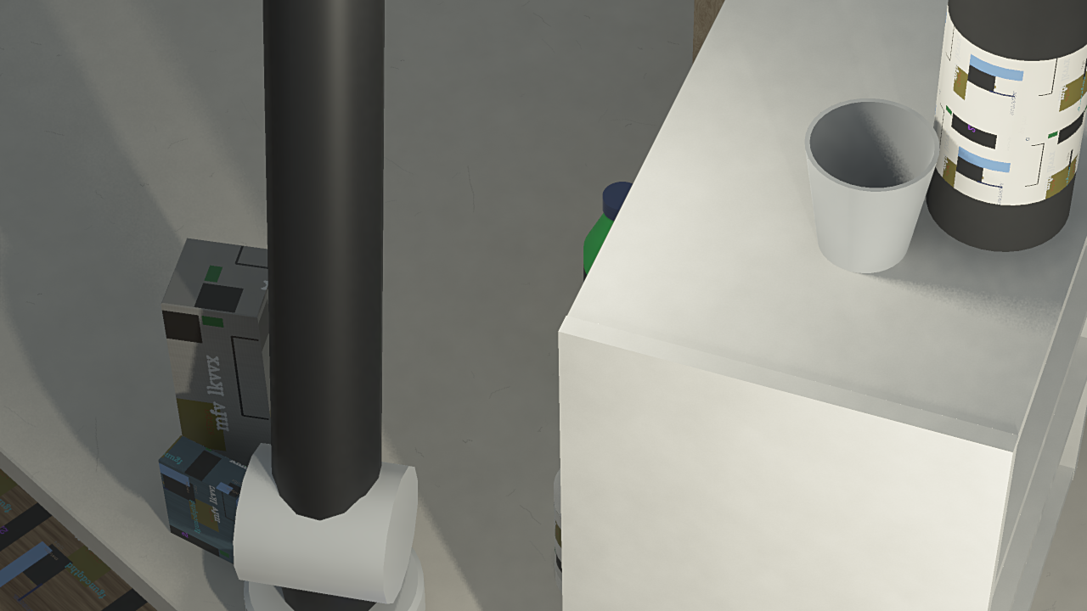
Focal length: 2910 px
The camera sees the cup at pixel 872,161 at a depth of 176 centimetres.
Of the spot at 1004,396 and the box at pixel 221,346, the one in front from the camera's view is the spot at 1004,396.
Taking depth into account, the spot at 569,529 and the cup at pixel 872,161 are 31 centimetres apart.
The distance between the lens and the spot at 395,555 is 204 centimetres.
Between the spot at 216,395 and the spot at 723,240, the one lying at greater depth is the spot at 216,395.
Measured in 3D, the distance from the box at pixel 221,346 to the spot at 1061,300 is 64 centimetres.
